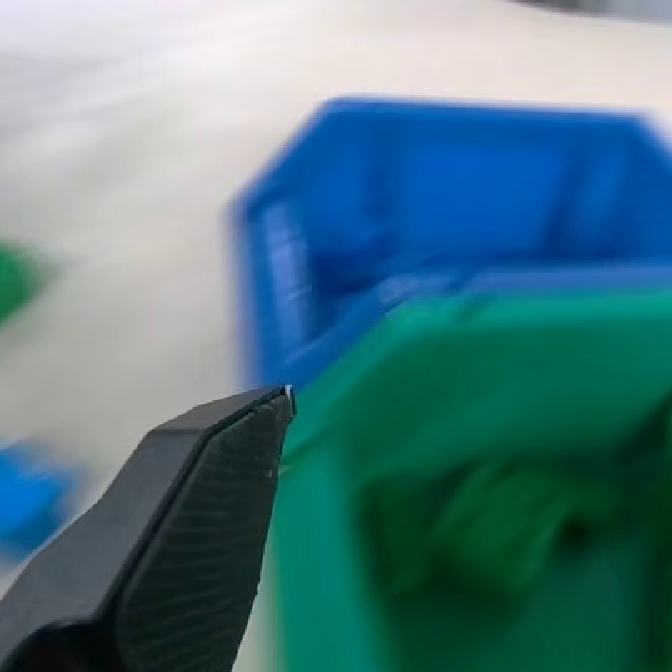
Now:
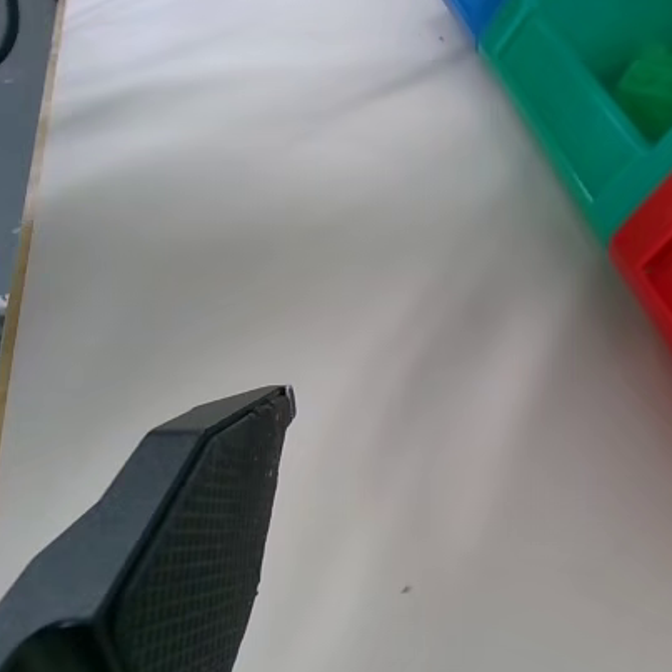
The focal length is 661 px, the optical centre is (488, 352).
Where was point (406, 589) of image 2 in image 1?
out of view
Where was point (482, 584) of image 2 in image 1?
out of view
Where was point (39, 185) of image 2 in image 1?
out of view
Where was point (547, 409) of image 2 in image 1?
out of view
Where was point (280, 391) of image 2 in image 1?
on the gripper
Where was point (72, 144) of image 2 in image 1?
out of view
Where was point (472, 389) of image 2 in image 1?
out of view
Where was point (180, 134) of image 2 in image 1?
out of view
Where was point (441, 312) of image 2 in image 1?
out of view
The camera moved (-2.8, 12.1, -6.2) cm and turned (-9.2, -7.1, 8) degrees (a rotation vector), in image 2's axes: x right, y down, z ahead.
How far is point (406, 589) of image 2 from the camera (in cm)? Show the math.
Match in image 1: out of view, so can't triangulate
Depth by eye ≈ 16.3 cm
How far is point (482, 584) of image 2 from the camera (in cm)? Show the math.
Match in image 1: out of view, so can't triangulate
Depth by eye ≈ 16.4 cm
